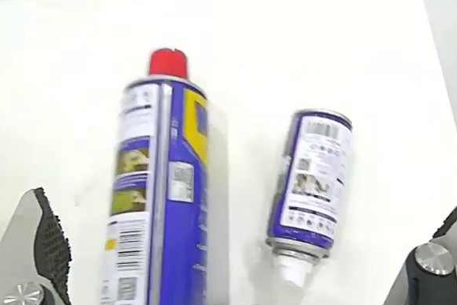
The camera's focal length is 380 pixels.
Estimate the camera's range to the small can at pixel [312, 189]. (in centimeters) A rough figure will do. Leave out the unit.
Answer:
24
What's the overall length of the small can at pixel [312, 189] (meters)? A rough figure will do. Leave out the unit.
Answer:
0.11
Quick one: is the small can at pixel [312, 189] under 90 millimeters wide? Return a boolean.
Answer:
true
